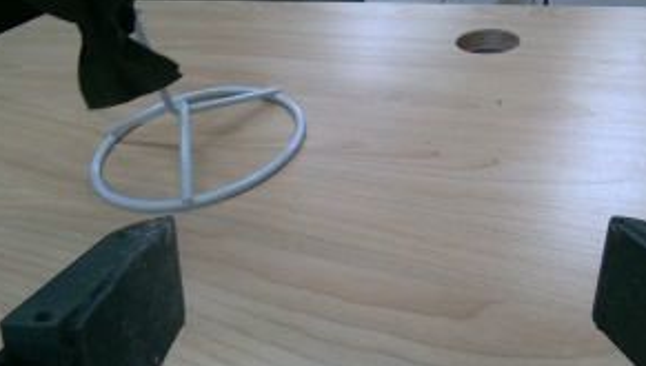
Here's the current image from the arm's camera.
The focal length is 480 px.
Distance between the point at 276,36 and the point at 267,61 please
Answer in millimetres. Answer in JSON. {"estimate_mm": 53}
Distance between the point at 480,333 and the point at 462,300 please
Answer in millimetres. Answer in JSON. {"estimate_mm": 17}
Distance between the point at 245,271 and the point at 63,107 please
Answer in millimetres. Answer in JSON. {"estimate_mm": 264}
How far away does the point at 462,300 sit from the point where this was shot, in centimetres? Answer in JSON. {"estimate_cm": 19.0}
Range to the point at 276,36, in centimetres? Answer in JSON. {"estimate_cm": 45.5}
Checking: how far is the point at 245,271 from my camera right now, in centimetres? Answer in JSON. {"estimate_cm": 22.2}
